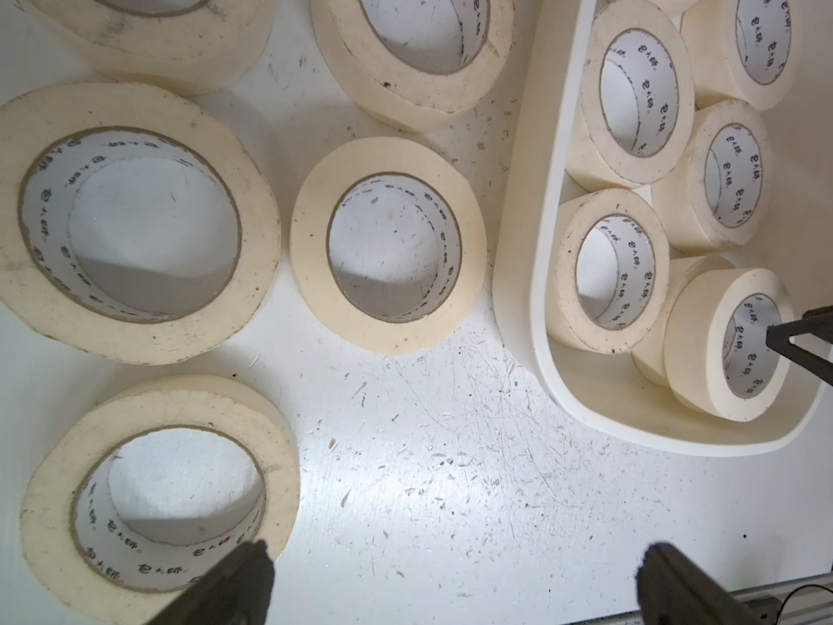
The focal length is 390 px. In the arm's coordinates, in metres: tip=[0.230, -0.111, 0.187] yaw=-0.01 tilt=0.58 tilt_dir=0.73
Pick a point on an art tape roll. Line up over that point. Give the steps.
Art tape roll: pixel (69, 130)
Going straight down, the gripper lands at: (339, 403)
Error right in the image ≈ -0.111 m
Error up in the image ≈ 0.128 m
Image right, in the arm's axes = (cos(yaw), sin(yaw)) = (cos(-0.01), sin(-0.01)) = (1.000, -0.010)
Image up, in the arm's axes = (-sin(yaw), cos(yaw)) = (0.010, 1.000)
Move = error right × image right + error up × image up = -0.111 × (1.000, -0.010) + 0.128 × (0.010, 1.000) = (-0.110, 0.129) m
Target = tip + move = (0.230, -0.111) + (-0.110, 0.129) = (0.120, 0.018) m
Distance to move = √((-0.110)² + 0.129²) = 0.170 m
Already lined up (within 0.02 m)? 0.170 ≥ 0.02, so no
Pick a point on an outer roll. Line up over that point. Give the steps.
Outer roll: pixel (614, 212)
Going straight down, the gripper lands at: (339, 403)
Error right in the image ≈ 0.190 m
Error up in the image ≈ 0.124 m
Image right, in the arm's axes = (cos(yaw), sin(yaw)) = (cos(-0.01), sin(-0.01)) = (1.000, -0.010)
Image up, in the arm's axes = (-sin(yaw), cos(yaw)) = (0.010, 1.000)
Move = error right × image right + error up × image up = 0.190 × (1.000, -0.010) + 0.124 × (0.010, 1.000) = (0.191, 0.122) m
Target = tip + move = (0.230, -0.111) + (0.191, 0.122) = (0.421, 0.011) m
Distance to move = √(0.191² + 0.122²) = 0.227 m
Already lined up (within 0.02 m)? 0.227 ≥ 0.02, so no
